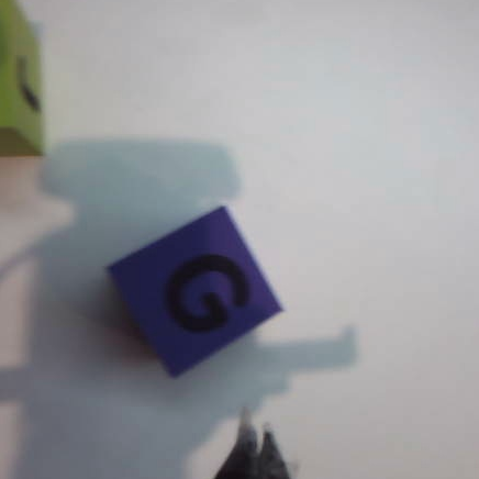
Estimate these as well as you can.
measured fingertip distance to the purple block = 10.7 centimeters
